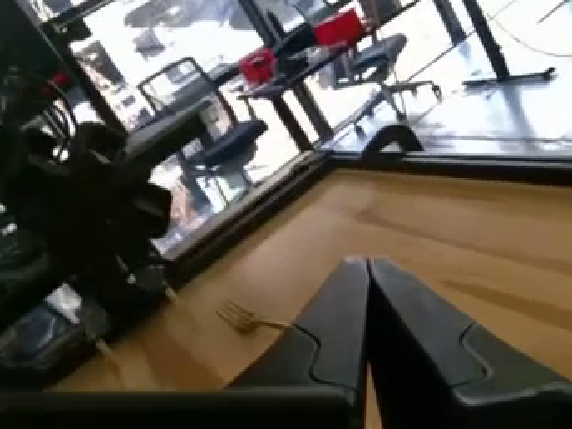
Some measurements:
Prompt: Can you estimate how far the spot at <19, 258> is from the spot at <115, 138>, in m? Number only.
Response: 0.77

Prompt: Please report the distance between the lens and the spot at <9, 378>. (Unit: m) Number only.
Response: 0.73

Prompt: Could you work out the distance between the spot at <241, 98> and the spot at <9, 378>, in m? Number only.
Response: 2.72

